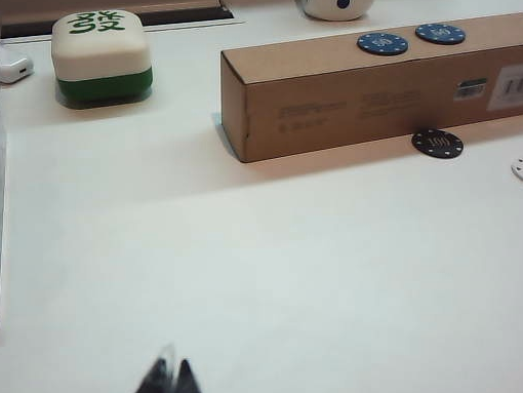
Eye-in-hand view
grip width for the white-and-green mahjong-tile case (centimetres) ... 8
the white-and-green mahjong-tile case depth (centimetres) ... 41
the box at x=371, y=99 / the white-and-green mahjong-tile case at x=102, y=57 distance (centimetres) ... 23
